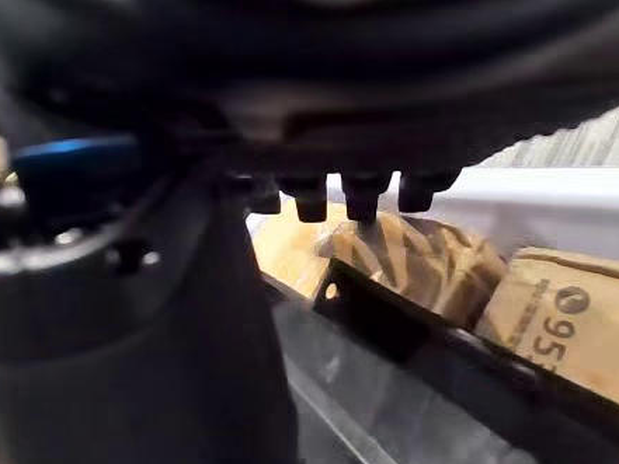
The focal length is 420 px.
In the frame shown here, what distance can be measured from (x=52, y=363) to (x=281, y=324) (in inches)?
4.63

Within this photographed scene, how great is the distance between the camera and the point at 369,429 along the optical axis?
0.370 feet

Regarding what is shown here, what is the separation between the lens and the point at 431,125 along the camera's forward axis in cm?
6.4

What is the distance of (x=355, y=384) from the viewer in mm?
123

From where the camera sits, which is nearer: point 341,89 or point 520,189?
point 341,89

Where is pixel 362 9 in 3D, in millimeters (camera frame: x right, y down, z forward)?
(6, -23, 47)

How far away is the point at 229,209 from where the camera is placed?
60mm

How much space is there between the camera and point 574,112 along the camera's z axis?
0.215 feet

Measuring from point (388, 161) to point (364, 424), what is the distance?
0.08 metres

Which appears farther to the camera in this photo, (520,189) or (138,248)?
(520,189)

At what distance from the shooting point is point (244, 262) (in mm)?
61

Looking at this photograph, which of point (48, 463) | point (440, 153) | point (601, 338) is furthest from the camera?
point (601, 338)

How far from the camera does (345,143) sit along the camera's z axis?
0.06 metres

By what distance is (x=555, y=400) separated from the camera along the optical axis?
3.65 inches

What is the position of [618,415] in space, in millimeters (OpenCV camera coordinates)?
(69, 41, 93)

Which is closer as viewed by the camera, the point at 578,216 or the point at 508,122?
the point at 508,122

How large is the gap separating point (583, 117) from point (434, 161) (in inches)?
0.87

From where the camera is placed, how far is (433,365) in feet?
0.36

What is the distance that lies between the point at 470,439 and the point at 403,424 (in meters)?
0.02

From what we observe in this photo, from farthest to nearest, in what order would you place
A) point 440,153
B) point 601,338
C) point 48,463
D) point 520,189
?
1. point 520,189
2. point 601,338
3. point 440,153
4. point 48,463

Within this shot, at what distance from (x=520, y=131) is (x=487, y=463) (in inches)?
2.87

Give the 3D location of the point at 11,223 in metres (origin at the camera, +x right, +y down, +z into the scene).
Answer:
(-0.033, -0.001, 0.047)

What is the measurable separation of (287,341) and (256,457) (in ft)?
0.30
